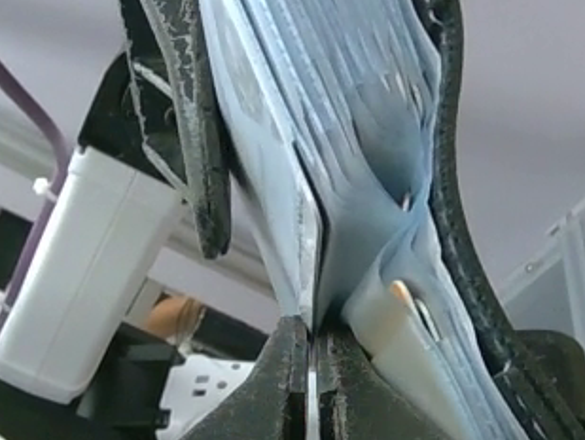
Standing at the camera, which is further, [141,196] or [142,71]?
[141,196]

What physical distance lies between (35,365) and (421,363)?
1.070ft

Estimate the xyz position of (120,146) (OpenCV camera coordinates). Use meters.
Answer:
(-0.076, -0.032, 0.332)

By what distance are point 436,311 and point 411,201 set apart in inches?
0.79

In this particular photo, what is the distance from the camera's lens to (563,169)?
677 mm

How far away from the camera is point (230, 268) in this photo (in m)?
0.788

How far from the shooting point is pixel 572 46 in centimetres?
59.8

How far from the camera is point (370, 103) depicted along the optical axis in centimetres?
13.1

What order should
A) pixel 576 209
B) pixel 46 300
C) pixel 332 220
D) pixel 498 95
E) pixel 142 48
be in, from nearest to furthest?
pixel 332 220
pixel 142 48
pixel 46 300
pixel 498 95
pixel 576 209

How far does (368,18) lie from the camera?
0.430ft

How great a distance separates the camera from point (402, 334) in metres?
0.132

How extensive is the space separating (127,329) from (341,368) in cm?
38.6

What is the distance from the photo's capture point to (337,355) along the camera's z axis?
0.117 m

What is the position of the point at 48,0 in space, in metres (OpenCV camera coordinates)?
(-0.206, -0.184, 0.640)

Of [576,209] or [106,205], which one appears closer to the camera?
[106,205]

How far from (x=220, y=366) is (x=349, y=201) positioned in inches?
13.77

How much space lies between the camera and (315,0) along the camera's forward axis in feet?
0.431

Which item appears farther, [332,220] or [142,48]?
[142,48]

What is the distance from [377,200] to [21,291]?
0.302m

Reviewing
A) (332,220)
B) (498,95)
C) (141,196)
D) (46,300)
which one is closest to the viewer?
(332,220)

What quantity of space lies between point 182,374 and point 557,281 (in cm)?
38.6

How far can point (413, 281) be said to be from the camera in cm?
13.2

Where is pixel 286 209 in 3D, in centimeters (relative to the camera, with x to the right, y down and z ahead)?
(-0.1, -0.2, 13.7)
